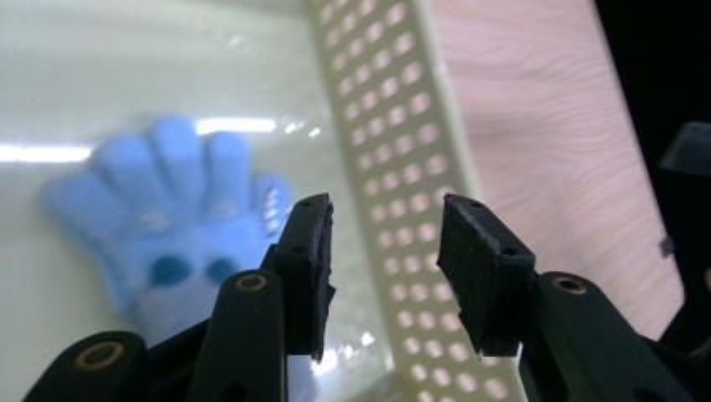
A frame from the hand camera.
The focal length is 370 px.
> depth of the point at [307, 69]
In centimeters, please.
22.2 centimeters
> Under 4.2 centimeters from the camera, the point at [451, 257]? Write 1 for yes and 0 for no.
0
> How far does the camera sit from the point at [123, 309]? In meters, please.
0.129 meters
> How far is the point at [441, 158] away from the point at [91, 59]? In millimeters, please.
162 millimeters
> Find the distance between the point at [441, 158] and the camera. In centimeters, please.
16.9 centimeters
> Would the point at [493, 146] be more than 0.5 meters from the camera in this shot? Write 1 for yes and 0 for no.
0
